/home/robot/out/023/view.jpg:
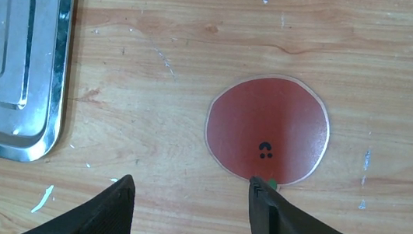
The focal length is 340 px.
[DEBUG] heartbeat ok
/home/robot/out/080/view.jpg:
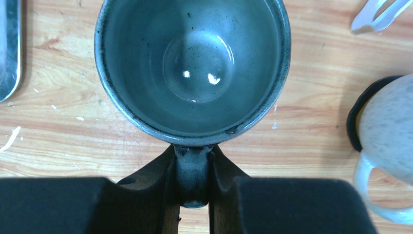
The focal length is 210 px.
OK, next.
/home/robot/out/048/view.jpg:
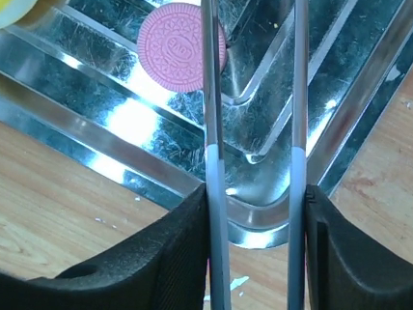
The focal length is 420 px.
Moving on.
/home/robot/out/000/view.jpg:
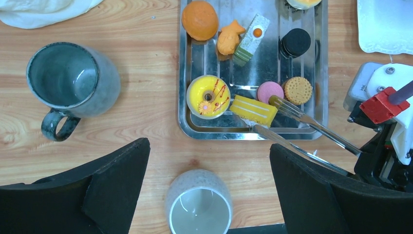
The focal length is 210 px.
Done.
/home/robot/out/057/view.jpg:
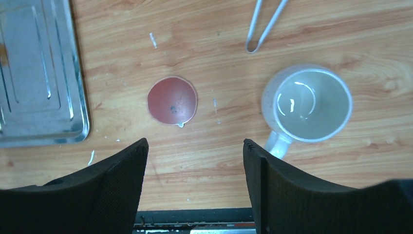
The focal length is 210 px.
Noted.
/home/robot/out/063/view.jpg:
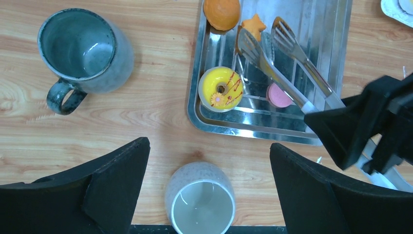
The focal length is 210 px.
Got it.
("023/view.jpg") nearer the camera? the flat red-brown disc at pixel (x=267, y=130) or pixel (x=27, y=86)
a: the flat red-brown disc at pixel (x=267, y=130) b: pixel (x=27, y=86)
a
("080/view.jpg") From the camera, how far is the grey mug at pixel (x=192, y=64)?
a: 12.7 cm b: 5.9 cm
a
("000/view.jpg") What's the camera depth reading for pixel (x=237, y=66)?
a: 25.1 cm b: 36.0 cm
b
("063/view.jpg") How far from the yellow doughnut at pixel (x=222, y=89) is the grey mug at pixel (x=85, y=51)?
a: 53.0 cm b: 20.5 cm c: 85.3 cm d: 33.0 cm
b
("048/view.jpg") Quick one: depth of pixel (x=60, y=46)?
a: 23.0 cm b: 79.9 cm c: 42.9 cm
a
